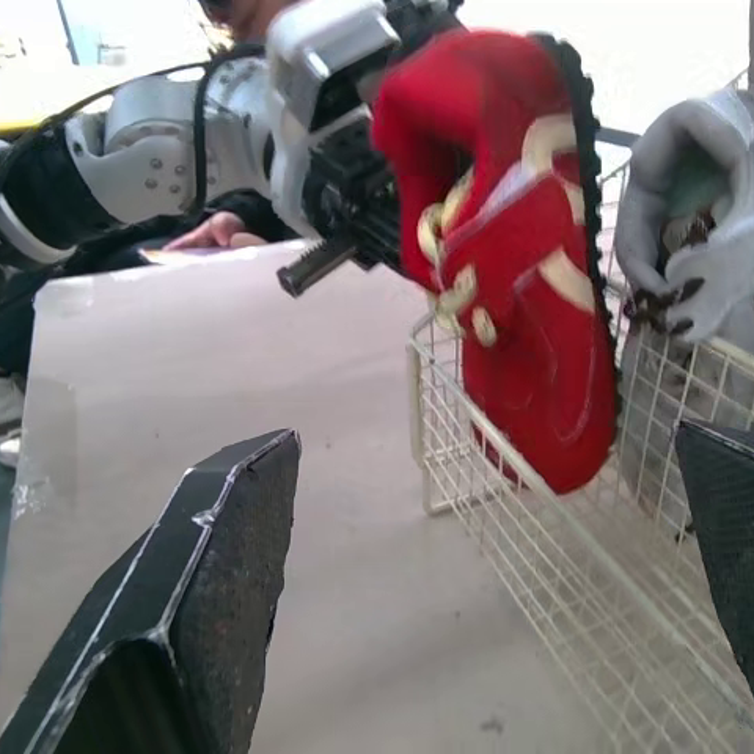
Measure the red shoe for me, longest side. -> Best guess, 12.7 centimetres.
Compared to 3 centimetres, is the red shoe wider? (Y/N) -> Y
